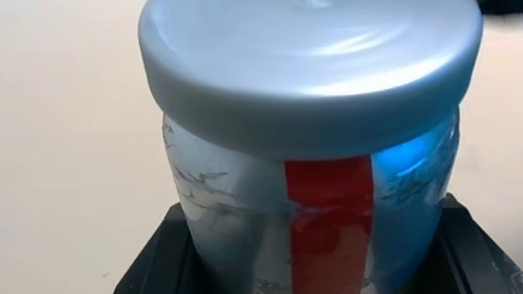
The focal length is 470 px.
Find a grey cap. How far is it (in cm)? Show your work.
Location: (288, 50)
Edge pixels: (141, 50), (477, 50)
Size in the image = 477 - 141 = 336 px
Actual size ≈ 5.5 cm
Depth = focal length · actual size / size in the image = 470 · 5.5 / 336 = 7.7 cm
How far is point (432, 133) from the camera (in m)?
0.079
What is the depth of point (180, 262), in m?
0.102
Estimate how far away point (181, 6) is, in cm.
8.4
